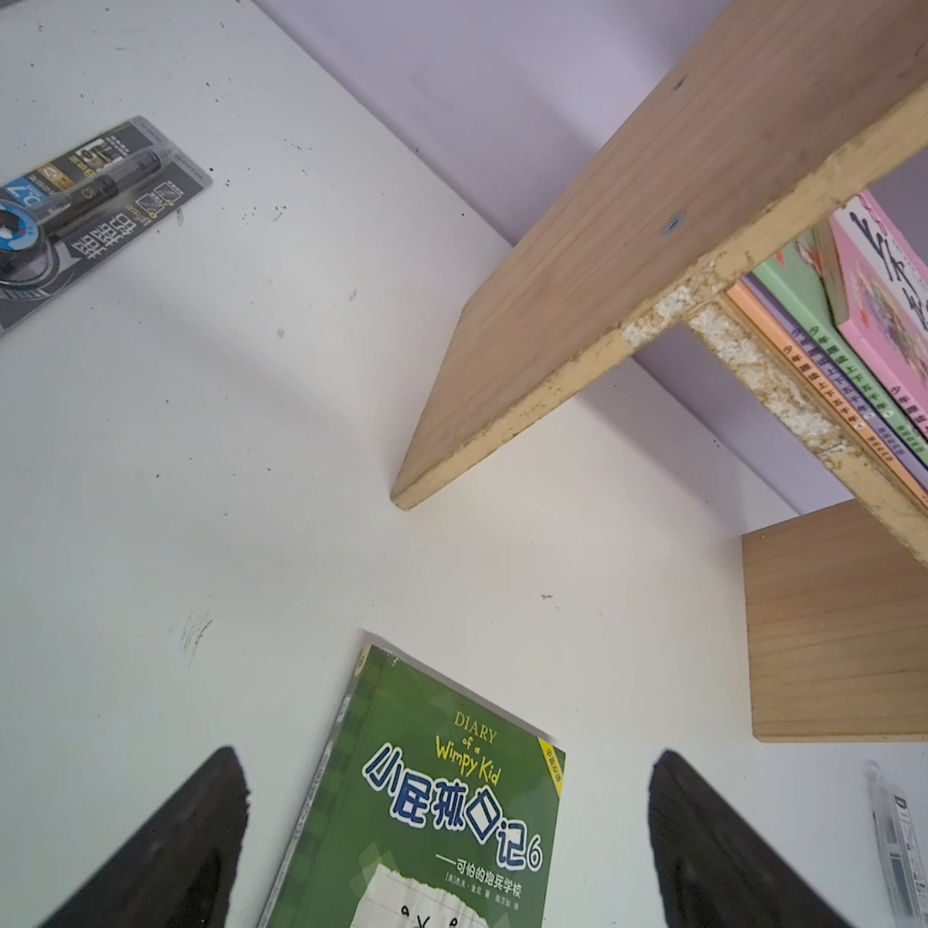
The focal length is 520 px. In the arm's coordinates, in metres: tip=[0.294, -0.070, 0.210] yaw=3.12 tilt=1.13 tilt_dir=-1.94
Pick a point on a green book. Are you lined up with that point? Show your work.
Green book: pixel (420, 842)
Where the gripper would land if lowered straight down: (192, 796)
Error right in the picture ≈ 0.111 m
Error up in the picture ≈ -0.018 m
Picture right, in the arm's axes = (cos(yaw), sin(yaw)) = (cos(3.12), sin(3.12)) = (-1.000, 0.022)
Picture up, in the arm's axes = (-sin(yaw), cos(yaw)) = (-0.022, -1.000)
Move = error right × picture right + error up × picture up = 0.111 × (-1.000, 0.022) + (-0.018) × (-0.022, -1.000) = (-0.111, 0.020) m
Goal = tip + move = (0.294, -0.070) + (-0.111, 0.020) = (0.183, -0.050) m
Length of the move = √((-0.111)² + 0.020²) = 0.113 m
Lined up (within 0.02 m)? 0.113 ≥ 0.02, so no
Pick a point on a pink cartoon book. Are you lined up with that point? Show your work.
Pink cartoon book: pixel (899, 320)
Where the gripper would land if lowered straight down: (192, 796)
Error right in the picture ≈ 0.181 m
Error up in the picture ≈ 0.158 m
Picture right, in the arm's axes = (cos(yaw), sin(yaw)) = (cos(3.12), sin(3.12)) = (-1.000, 0.022)
Picture up, in the arm's axes = (-sin(yaw), cos(yaw)) = (-0.022, -1.000)
Move = error right × picture right + error up × picture up = 0.181 × (-1.000, 0.022) + 0.158 × (-0.022, -1.000) = (-0.184, -0.154) m
Goal = tip + move = (0.294, -0.070) + (-0.184, -0.154) = (0.110, -0.224) m
Length of the move = √((-0.184)² + (-0.154)²) = 0.240 m
Lined up (within 0.02 m)? 0.240 ≥ 0.02, so no
